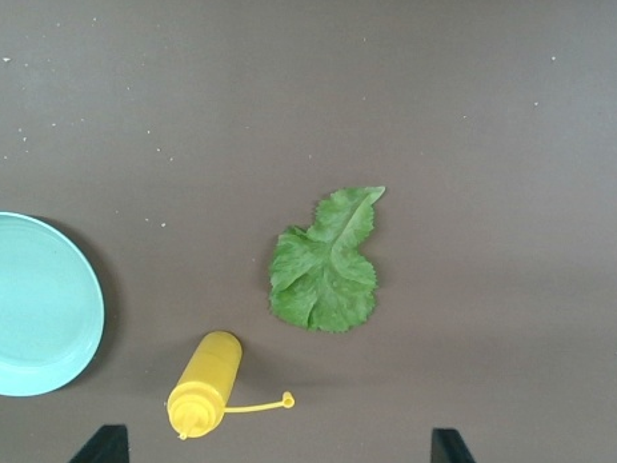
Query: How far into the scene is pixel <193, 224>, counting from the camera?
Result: 54.4 cm
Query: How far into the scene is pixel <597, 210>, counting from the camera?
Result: 53.0 cm
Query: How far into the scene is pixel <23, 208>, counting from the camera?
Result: 54.6 cm
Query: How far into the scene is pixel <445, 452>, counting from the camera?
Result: 12.8 cm
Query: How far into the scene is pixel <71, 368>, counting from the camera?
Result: 54.7 cm
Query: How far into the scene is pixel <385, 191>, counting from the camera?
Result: 53.4 cm
